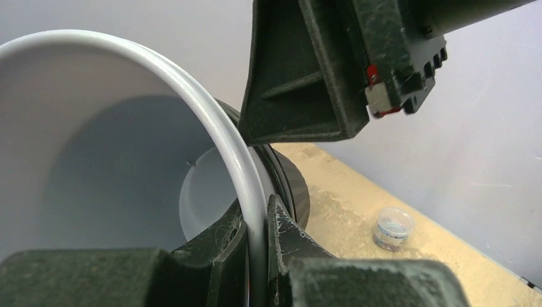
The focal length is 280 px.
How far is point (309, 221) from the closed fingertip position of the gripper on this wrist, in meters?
0.404

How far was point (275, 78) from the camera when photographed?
12.9cm

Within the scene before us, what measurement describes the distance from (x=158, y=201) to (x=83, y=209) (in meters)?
0.056

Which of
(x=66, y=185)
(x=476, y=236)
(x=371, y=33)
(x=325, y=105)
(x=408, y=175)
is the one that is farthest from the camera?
(x=408, y=175)

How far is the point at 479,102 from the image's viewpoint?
0.451 m

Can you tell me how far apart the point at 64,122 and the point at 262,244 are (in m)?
0.183

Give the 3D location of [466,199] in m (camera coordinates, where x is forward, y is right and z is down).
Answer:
(0.517, 0.364, 0.081)

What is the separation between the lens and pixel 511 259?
1.584 ft

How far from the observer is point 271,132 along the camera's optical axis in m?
0.145

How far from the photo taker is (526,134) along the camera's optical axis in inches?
16.41

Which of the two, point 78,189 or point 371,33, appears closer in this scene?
point 371,33

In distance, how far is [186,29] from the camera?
57.2 centimetres

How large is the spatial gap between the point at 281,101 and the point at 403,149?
53.4 cm

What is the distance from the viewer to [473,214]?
0.514 metres

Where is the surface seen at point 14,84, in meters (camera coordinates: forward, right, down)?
(0.165, -0.157, -0.044)

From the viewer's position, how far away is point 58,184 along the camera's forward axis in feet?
0.687

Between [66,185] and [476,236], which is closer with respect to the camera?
[66,185]

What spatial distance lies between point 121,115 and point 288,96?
0.475 ft

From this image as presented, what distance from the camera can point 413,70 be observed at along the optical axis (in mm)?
85

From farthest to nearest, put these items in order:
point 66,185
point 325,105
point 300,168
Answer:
point 300,168, point 66,185, point 325,105

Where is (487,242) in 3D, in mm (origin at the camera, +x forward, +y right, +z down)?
(507, 396, 161)

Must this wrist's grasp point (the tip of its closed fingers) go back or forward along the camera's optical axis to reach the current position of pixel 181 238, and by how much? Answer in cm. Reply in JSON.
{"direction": "forward", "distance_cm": 8.6}

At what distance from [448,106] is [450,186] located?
158mm

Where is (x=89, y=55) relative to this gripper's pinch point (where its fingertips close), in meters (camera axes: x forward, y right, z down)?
(0.008, -0.099, -0.081)

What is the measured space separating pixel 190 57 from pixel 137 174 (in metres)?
0.448

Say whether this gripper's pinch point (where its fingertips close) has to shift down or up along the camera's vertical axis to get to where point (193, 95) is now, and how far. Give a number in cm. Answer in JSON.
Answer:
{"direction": "up", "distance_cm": 5.1}

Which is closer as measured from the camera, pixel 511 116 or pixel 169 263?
pixel 169 263
